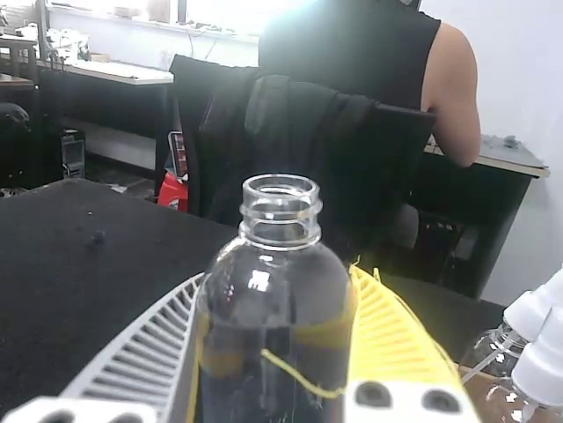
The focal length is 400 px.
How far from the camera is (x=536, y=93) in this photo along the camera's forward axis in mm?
1420

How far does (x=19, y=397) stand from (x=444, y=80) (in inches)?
31.29

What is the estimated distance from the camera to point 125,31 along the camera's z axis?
94.75 inches

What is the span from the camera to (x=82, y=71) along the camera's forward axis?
7.040 feet

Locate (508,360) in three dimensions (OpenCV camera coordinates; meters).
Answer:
(0.117, 0.075, 0.195)

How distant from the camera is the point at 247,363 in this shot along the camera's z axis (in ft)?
0.317

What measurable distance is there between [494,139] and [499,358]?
1.543m

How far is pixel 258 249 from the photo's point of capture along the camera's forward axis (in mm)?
105

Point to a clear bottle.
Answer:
(280, 212)

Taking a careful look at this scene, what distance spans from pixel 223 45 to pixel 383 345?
2.334 m

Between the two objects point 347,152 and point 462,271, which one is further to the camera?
point 462,271

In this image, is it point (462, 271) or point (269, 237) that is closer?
point (269, 237)

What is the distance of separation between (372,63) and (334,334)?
0.737m

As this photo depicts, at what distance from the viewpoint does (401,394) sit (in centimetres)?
7.5

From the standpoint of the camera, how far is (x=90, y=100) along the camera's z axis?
2.337 meters

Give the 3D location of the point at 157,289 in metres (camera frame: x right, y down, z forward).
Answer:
(-0.106, 0.078, 0.375)

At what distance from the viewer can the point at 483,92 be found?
1.486 m

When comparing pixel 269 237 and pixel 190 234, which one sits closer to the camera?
pixel 269 237
